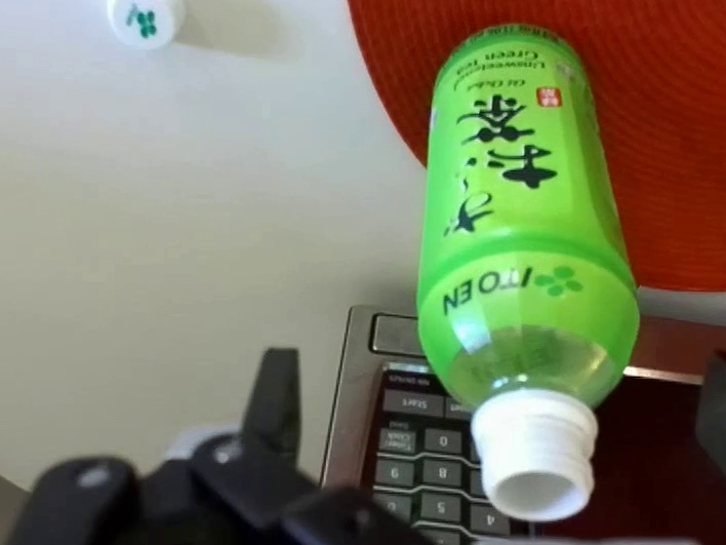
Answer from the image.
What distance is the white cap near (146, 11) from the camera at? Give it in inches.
12.9 in
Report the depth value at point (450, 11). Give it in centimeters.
31.7 cm
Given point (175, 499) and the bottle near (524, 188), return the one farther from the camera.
the bottle near (524, 188)
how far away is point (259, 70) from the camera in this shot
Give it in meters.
0.351 m
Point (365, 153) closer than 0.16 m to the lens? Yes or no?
no
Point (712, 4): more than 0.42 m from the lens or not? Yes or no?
no
